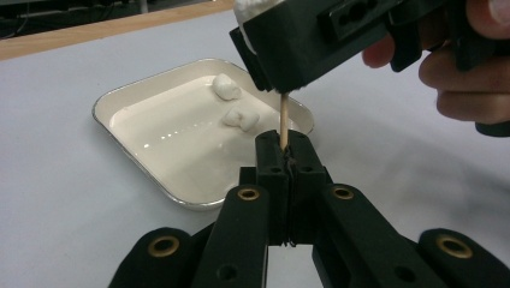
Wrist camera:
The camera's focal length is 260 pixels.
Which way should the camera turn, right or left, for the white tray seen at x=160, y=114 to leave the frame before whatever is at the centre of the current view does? right
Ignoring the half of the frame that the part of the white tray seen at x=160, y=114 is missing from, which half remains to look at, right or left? left
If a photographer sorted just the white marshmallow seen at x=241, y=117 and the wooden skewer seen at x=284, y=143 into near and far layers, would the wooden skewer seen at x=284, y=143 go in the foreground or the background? the foreground
